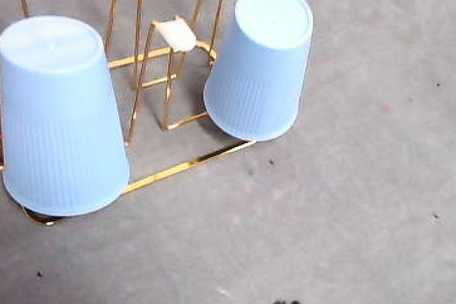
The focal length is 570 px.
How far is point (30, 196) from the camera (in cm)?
37.4
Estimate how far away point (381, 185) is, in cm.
54.5
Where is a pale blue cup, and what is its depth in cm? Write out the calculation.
Location: (65, 161)
Endpoints: (60, 17), (67, 215)
Apparent size = √((67 - 60)² + (215 - 17)²) = 198 px
Actual size ≈ 12.6 cm
Distance from the camera = focal length × actual size / apparent size = 570 × 12.6 / 198 = 36.3 cm
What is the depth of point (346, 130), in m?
0.572
